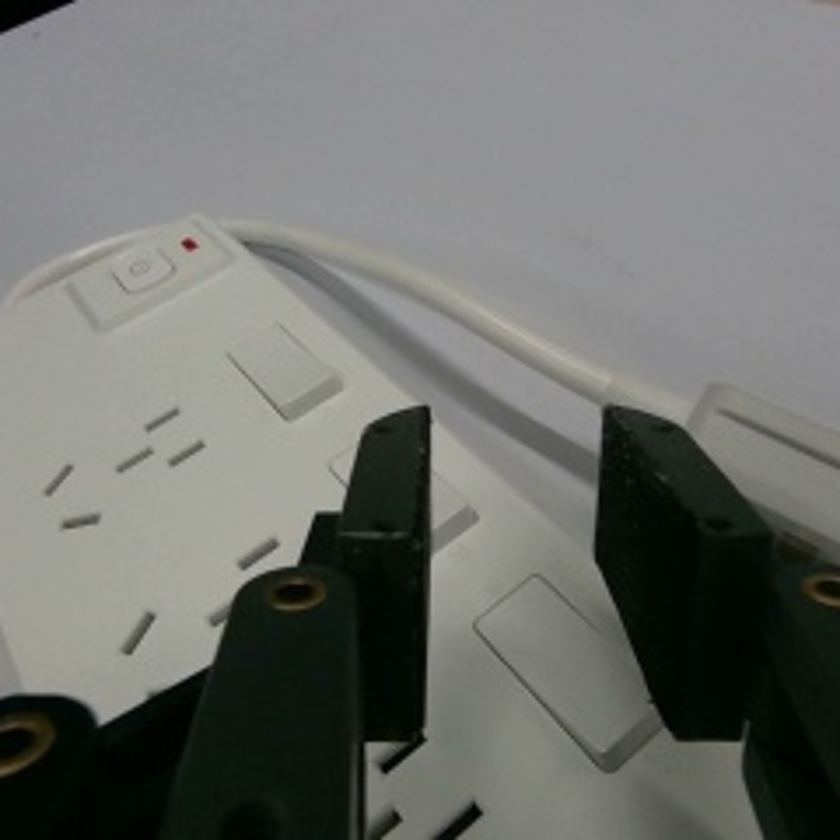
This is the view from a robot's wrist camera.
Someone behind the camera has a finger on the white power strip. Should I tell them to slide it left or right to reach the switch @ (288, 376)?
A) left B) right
B)
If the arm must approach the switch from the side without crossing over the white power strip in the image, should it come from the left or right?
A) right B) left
A)
